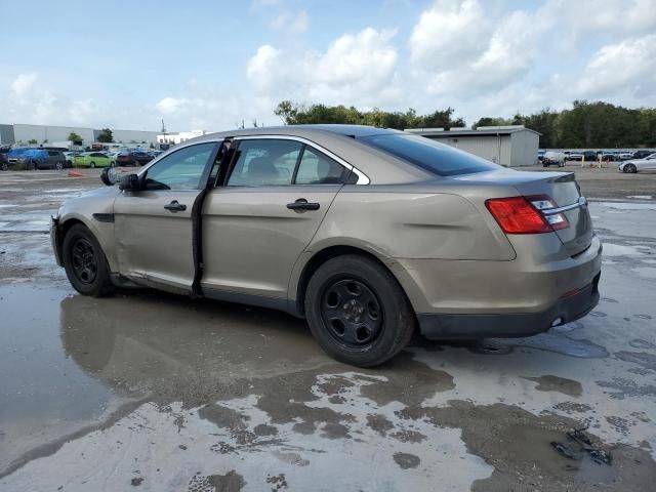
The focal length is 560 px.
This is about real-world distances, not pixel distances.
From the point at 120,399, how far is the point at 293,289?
4.33 ft

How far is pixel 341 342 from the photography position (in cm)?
381

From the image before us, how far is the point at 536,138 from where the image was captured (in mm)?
61125

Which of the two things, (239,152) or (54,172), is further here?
(54,172)

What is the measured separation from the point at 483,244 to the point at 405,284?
1.75ft

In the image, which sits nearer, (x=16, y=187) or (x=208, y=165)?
(x=208, y=165)

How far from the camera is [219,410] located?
322 cm

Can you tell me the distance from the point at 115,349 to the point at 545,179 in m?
3.25

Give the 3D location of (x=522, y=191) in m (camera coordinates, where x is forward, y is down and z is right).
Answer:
(3.25, -0.32, 1.13)

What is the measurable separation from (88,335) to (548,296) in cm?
346

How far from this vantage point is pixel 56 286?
602cm

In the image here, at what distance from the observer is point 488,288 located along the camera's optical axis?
3238mm

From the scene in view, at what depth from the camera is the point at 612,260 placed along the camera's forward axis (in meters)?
7.04

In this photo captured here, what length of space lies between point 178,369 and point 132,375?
0.97 ft

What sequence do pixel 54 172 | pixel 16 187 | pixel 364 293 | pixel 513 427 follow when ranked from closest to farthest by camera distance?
pixel 513 427 < pixel 364 293 < pixel 16 187 < pixel 54 172

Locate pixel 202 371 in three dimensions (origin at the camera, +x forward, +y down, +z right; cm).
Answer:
(377, 85, -85)

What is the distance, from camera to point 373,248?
3.49m

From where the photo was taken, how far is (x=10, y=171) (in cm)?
4153

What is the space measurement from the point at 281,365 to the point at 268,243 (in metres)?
0.87

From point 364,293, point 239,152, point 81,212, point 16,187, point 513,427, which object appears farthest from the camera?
point 16,187

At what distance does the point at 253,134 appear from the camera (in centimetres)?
442

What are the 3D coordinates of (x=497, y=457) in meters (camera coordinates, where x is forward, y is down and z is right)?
(2.71, 1.02, 0.82)

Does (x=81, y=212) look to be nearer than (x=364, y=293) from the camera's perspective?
No
